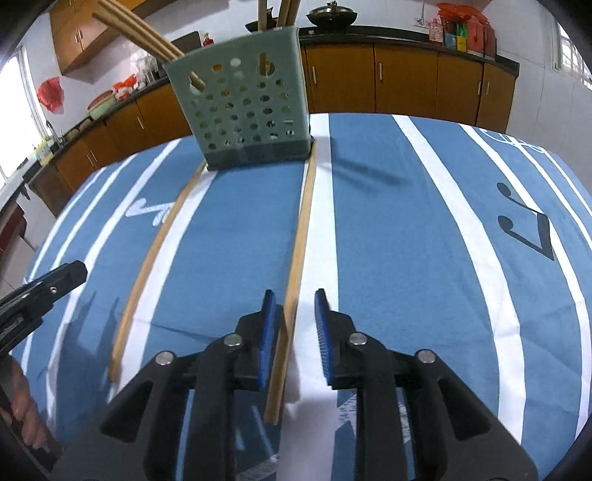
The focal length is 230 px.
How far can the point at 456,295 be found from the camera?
0.384ft

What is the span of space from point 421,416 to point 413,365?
21 millimetres

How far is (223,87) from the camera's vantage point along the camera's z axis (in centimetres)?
17.1

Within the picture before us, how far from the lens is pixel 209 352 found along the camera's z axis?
0.231 feet

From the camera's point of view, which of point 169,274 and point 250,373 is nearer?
point 250,373

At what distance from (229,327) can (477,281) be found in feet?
0.56

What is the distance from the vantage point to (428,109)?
1081mm

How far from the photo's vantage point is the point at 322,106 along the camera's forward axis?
116.2cm

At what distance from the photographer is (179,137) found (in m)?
1.29

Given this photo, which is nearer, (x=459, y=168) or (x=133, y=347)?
(x=133, y=347)

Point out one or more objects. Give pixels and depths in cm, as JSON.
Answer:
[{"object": "pale green perforated holder", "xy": [241, 103], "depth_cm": 18.7}, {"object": "chopstick", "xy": [302, 236], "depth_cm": 16.6}]

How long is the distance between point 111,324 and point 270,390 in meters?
0.15

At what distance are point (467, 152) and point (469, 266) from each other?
0.20 m

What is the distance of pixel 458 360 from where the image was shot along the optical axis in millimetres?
92

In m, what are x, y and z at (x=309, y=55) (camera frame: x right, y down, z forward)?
(0.077, -0.997, 0.920)

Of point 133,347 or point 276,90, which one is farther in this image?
point 276,90

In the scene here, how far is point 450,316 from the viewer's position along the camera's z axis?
0.11 metres

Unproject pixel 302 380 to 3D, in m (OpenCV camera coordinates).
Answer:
(0.004, 0.074, 0.104)
